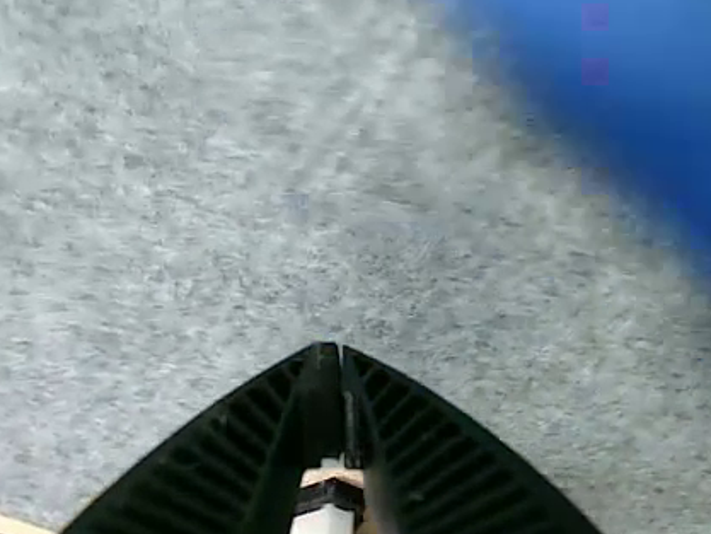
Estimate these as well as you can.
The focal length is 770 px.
> What depth would a depth sensor at the camera report for pixel (x=184, y=161) (inches)? Digits only.
7.4
> What depth would a depth sensor at the camera report for pixel (x=169, y=277) (inches)? Digits only.
8.3
> What depth would a depth sensor at the camera report for pixel (x=60, y=292) (inches)? Digits only.
8.4
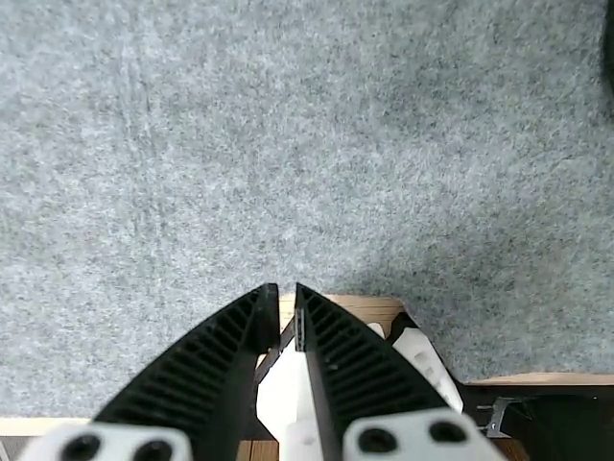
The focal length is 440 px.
> What depth would a depth sensor at the camera report for pixel (x=116, y=364) (inches)? Digits only.
9.7
> What depth would a depth sensor at the camera report for pixel (x=126, y=162) (inches)? Digits only.
7.7
> What depth would a depth sensor at the camera report for pixel (x=318, y=92) (inches)? Digits only.
7.2
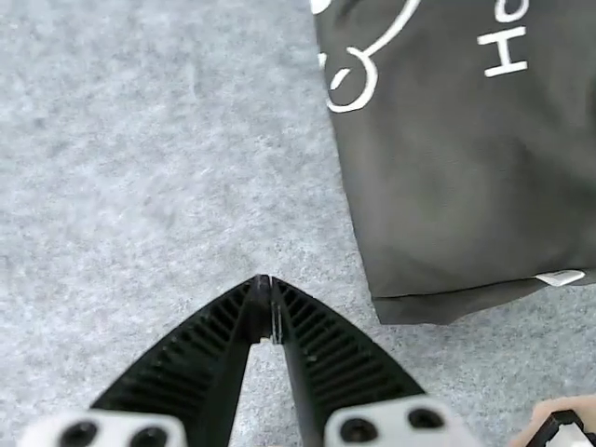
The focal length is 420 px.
> What depth would a depth sensor at the camera report for pixel (x=560, y=428) (inches)? Digits only.
10.5
> What depth would a depth sensor at the camera report for pixel (x=40, y=365) (inches)? Digits only.
10.2
> What depth would a depth sensor at the camera report for pixel (x=363, y=152) (inches)? Digits only.
8.2
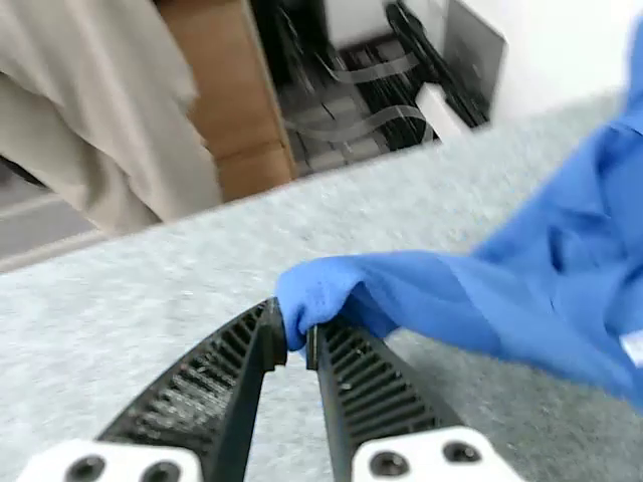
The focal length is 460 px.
> What depth would a depth sensor at the camera report for pixel (x=460, y=150) (inches)? Digits only.
20.1
> What depth would a depth sensor at the camera report for pixel (x=385, y=240) (inches)? Digits only.
18.3
> What depth would a depth sensor at the camera report for pixel (x=238, y=149) (inches)? Digits only.
43.5
